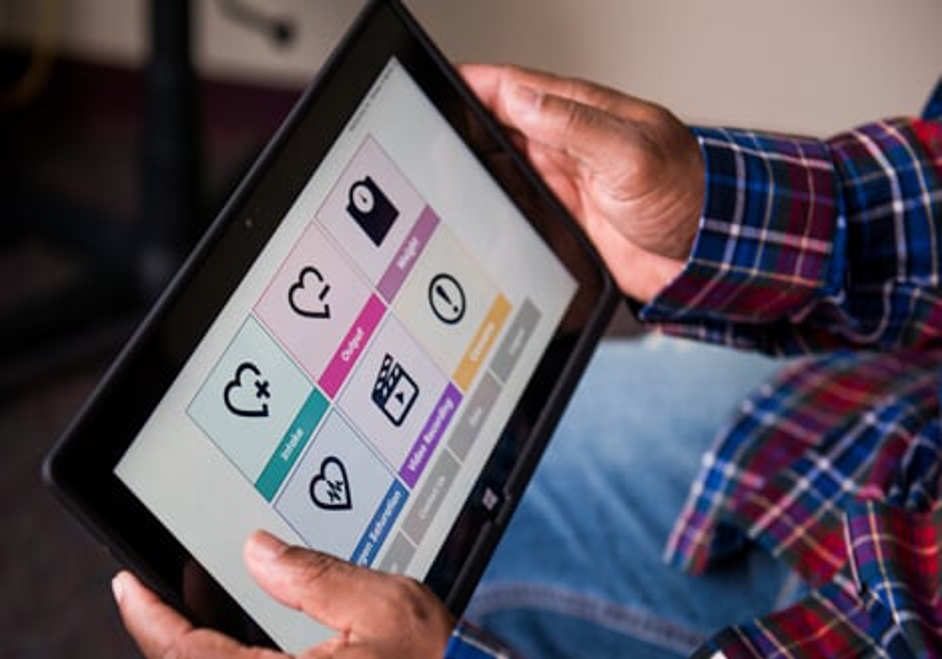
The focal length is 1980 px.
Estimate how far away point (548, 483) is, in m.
1.00
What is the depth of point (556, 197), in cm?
94.1
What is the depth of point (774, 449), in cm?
97.9
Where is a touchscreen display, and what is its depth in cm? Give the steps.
Pixel: (357, 363)
Edges: (225, 587), (474, 159)
Apparent size = sqrt((474 - 225)**2 + (587 - 159)**2) = 495 px
True size ~ 20.5 cm
Depth = focal length * true size / apparent size = 1980 * 20.5 / 495 = 82.0 cm
